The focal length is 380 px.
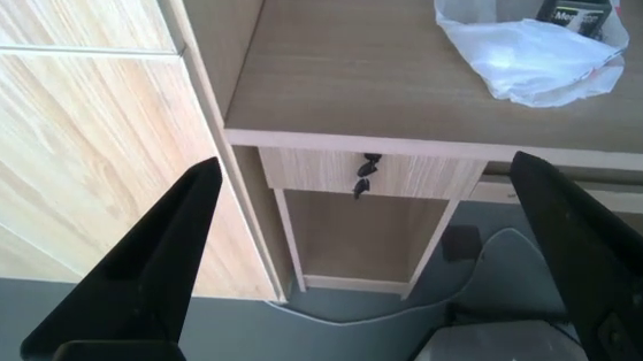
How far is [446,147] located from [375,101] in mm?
99

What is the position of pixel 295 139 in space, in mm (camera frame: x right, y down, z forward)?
(-29, -45, 433)

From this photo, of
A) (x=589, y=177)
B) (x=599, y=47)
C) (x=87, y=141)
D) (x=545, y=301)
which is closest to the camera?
(x=599, y=47)

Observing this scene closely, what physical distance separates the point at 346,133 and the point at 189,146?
181mm

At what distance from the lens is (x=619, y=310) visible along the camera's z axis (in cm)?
8.0

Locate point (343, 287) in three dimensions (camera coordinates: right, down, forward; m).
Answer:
(0.062, 0.293, 1.025)

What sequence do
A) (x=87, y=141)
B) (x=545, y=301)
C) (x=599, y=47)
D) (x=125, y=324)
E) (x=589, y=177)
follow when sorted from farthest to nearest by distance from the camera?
1. (x=545, y=301)
2. (x=589, y=177)
3. (x=87, y=141)
4. (x=599, y=47)
5. (x=125, y=324)

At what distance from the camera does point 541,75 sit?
41.3cm

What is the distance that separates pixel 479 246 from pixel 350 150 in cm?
80.0

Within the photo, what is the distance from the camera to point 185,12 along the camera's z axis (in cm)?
31.8

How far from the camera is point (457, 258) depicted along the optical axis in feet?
3.485

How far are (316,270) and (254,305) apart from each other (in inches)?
8.61

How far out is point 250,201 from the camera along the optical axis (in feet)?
1.864

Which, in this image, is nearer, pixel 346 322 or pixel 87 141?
pixel 87 141

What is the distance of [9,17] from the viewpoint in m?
0.316

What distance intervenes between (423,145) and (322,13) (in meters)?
0.268

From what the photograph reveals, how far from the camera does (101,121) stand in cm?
41.3

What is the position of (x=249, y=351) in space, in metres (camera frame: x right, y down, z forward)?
(-0.182, 0.436, 0.967)

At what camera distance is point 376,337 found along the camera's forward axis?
0.970m

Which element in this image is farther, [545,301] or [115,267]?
[545,301]

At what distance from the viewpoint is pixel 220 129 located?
0.437 meters

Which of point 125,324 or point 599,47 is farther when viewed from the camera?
point 599,47

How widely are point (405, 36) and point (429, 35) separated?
3.4 centimetres
